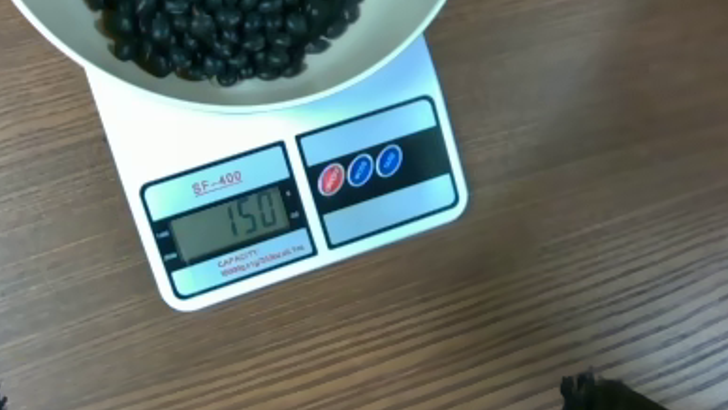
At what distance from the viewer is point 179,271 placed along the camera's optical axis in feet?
0.885

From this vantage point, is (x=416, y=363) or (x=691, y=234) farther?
(x=691, y=234)

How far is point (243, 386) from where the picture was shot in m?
0.296

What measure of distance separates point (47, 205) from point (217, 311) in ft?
0.308

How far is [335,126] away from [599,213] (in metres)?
0.154

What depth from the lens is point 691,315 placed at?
35.2 cm

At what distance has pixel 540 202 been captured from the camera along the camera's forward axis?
12.99 inches

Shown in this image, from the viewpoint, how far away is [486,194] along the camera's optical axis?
323 millimetres

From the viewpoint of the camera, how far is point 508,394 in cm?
32.8

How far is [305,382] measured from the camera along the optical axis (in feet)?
0.993

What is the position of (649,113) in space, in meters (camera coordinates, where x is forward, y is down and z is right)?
(0.344, -0.049, 0.153)

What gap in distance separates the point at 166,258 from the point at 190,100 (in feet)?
0.298

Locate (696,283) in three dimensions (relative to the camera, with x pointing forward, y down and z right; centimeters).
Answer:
(35.3, 4.2, 18.0)

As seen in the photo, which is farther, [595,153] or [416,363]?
[595,153]

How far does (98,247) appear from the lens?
277 mm

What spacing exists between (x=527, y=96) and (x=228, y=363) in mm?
204

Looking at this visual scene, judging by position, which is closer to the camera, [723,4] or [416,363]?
[416,363]

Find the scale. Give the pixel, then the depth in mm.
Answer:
(307, 241), 284 mm
